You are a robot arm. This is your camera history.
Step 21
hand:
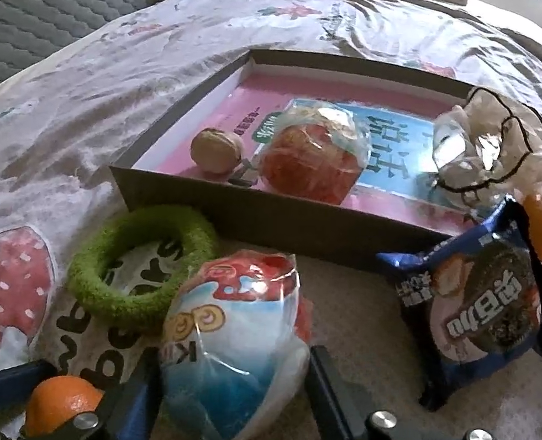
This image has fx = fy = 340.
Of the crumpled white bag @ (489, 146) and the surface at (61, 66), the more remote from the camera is the surface at (61, 66).
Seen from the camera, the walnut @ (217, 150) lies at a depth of 0.20 metres.
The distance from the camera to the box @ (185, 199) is 0.17 metres.
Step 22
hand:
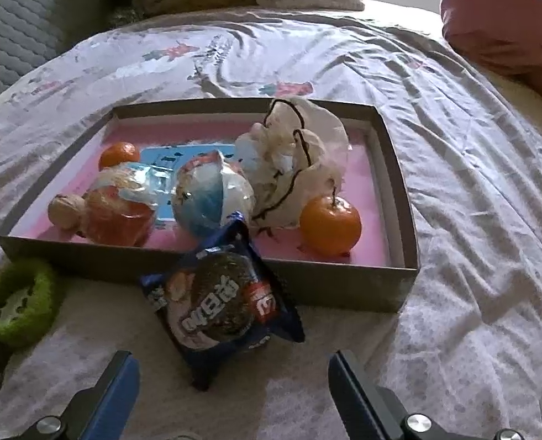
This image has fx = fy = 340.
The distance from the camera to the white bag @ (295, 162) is 0.23 metres.
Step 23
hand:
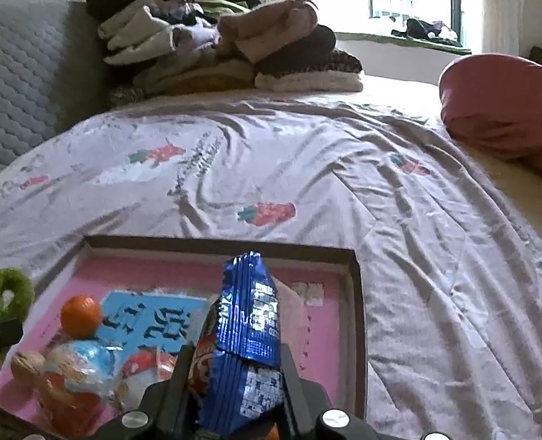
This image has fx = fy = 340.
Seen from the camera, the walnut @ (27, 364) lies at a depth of 0.19 metres.
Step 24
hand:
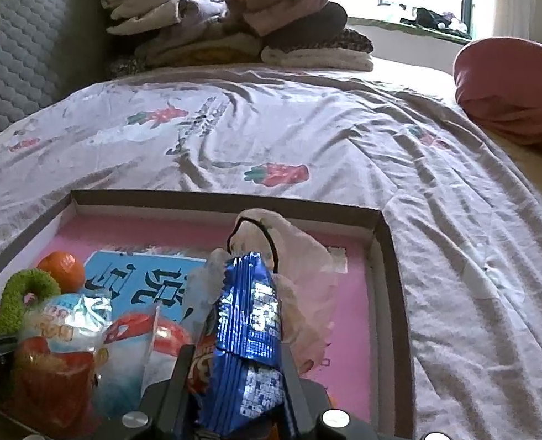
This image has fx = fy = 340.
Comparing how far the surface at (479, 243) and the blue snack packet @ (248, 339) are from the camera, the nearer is the blue snack packet @ (248, 339).
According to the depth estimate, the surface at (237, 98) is 0.61 metres from the camera.
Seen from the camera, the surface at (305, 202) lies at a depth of 0.28 metres.
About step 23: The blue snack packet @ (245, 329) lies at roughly 0.09 metres from the camera.
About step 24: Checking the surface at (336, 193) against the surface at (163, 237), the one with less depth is the surface at (163, 237).
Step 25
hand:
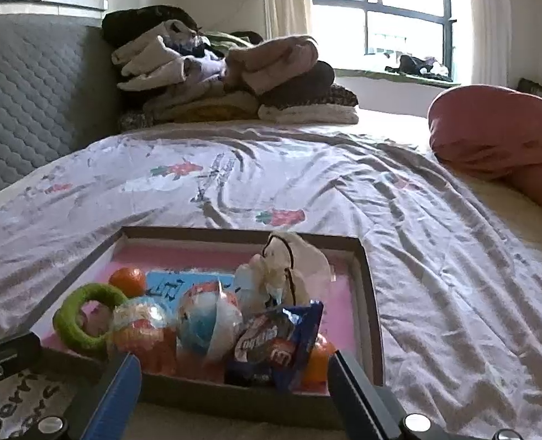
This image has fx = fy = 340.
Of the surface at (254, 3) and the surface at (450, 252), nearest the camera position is the surface at (450, 252).
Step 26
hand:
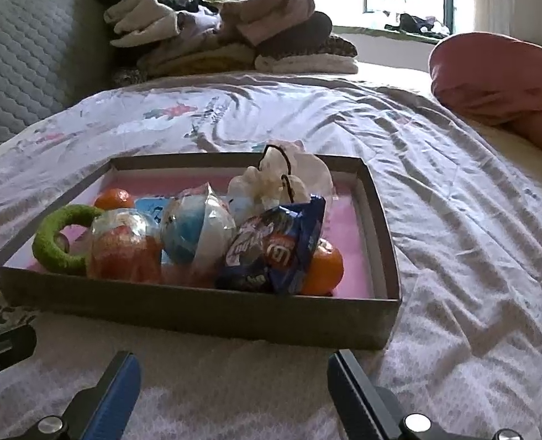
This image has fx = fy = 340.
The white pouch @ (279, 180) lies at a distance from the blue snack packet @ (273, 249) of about 0.10 metres.
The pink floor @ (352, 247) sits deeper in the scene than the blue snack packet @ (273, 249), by 0.08 metres.
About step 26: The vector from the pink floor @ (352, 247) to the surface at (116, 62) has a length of 1.41 metres.
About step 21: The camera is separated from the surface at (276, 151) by 0.16 metres.
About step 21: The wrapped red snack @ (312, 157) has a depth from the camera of 0.16 metres.
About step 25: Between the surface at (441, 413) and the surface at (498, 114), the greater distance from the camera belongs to the surface at (498, 114).
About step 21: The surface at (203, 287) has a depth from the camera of 0.10 metres.
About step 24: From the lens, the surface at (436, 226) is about 0.30 metres away.
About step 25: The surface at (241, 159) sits 0.72 metres from the camera.
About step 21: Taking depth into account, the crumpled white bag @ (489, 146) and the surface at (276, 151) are 0.14 metres apart.
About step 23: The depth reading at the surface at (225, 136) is 0.66 metres.
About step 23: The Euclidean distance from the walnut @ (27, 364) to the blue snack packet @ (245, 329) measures 0.22 metres.
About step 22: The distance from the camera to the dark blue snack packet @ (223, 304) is 0.15 metres.
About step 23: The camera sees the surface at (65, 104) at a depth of 0.99 metres.
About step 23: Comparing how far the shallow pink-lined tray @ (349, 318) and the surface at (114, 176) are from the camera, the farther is the surface at (114, 176).
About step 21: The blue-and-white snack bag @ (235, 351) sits 0.08 metres from the camera.
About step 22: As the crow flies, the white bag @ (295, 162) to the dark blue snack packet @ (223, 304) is 0.12 metres.
